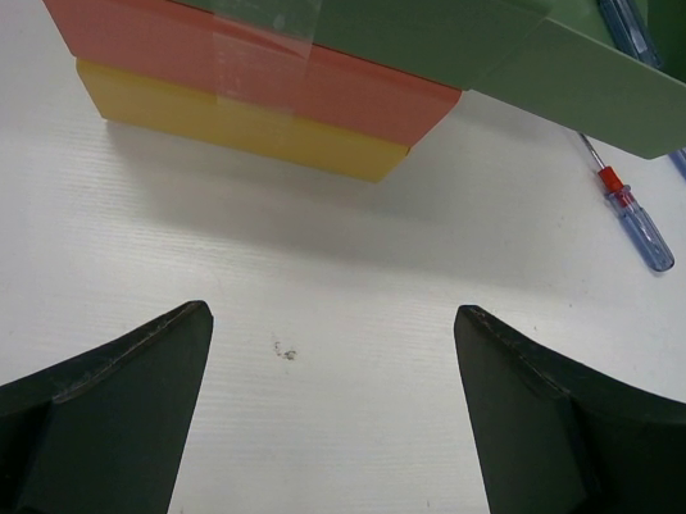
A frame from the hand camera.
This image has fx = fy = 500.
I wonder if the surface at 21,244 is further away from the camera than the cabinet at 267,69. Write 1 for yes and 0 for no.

1

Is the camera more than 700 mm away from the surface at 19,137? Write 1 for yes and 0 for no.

0

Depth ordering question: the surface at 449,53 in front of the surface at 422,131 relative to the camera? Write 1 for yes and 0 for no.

1

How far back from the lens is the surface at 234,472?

316 mm

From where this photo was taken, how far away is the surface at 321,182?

367 mm

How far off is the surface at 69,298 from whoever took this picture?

313 mm

